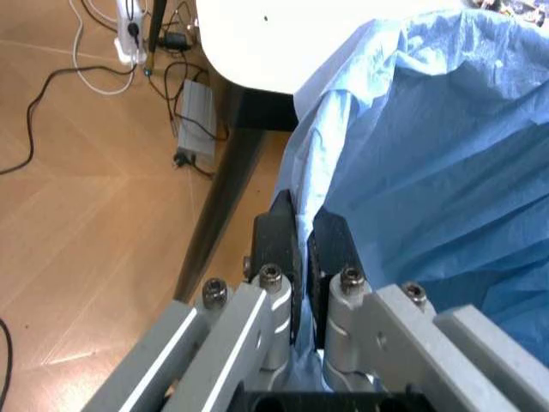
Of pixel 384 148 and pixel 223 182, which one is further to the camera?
pixel 223 182

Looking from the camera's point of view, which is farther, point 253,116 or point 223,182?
point 223,182

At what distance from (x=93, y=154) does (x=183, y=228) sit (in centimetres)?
34.0

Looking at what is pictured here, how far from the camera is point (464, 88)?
0.16 meters

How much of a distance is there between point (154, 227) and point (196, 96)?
17.22 inches

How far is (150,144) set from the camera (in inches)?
39.42

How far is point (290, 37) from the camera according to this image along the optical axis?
0.20 meters

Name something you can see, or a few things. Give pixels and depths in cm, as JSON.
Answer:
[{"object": "blue bag", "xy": [428, 162], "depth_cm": 19.2}]

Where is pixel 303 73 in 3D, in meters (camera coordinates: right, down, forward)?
(0.023, -0.073, 0.203)

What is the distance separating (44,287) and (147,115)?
0.54 metres

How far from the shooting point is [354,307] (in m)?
0.09

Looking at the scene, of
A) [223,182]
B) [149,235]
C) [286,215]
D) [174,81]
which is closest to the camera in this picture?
[286,215]

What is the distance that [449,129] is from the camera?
179 millimetres

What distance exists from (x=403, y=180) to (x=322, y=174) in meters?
0.11

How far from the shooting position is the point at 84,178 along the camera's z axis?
867mm

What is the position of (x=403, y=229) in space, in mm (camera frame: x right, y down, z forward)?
(103, 13, 217)

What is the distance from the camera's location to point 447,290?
0.22 metres

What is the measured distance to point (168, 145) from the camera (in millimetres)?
1028
